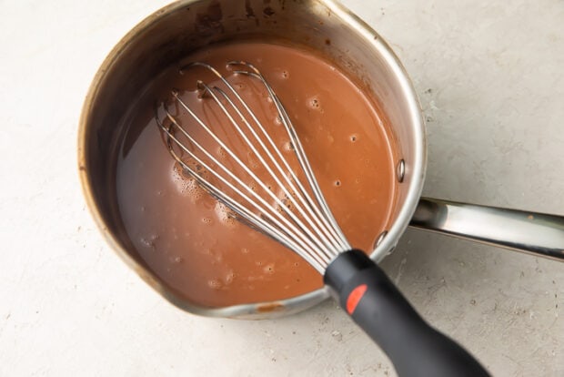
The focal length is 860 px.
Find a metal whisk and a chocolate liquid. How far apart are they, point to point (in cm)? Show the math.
Metal whisk: pixel (251, 205), depth ≈ 48.4 cm
Chocolate liquid: pixel (206, 225), depth ≈ 48.3 cm
Offset across the image ≈ 2.7 cm
Depth offset = 48.4 − 48.3 = 0.1 cm
Total distance = √(offset across the image² + depth offset²) = √(2.7² + 0.1²) = 2.7 cm
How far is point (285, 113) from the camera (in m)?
0.495
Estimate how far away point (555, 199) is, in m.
0.531
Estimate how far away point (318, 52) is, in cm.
51.0
